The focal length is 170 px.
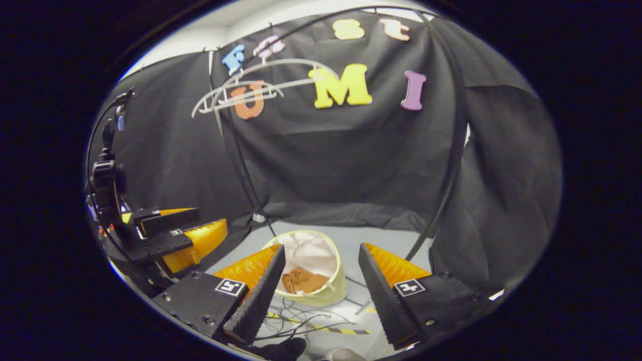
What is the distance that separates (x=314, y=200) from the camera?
48.78 inches

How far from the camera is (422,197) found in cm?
101.3

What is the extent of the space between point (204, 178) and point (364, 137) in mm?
1157

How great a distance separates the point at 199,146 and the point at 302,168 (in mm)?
794

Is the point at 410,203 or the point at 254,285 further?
the point at 410,203

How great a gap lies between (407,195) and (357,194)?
362mm

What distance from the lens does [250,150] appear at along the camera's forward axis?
3.521ft

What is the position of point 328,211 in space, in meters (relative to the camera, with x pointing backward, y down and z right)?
(-1.257, 0.242, 0.047)

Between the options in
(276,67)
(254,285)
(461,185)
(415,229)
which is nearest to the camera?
(254,285)

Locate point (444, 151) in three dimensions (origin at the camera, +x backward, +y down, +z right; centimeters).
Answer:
(-79.7, -23.9, 78.1)

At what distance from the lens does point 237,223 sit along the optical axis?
4.221ft

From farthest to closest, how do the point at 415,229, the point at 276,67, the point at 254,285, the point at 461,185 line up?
the point at 415,229 > the point at 276,67 > the point at 461,185 > the point at 254,285

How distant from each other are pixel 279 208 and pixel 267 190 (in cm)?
22.1

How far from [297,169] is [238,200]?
65.6cm

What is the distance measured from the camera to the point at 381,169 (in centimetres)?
98.2

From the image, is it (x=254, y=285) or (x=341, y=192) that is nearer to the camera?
(x=254, y=285)

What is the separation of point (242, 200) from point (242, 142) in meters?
0.597

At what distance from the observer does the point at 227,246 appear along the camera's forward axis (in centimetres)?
112.0

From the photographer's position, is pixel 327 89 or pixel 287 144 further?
pixel 287 144

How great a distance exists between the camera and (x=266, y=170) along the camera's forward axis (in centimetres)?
115.9

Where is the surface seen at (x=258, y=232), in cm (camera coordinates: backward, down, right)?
(-133.4, 49.6, -57.8)

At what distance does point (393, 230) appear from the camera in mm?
1118

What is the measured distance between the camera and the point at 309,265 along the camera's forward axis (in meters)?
0.735
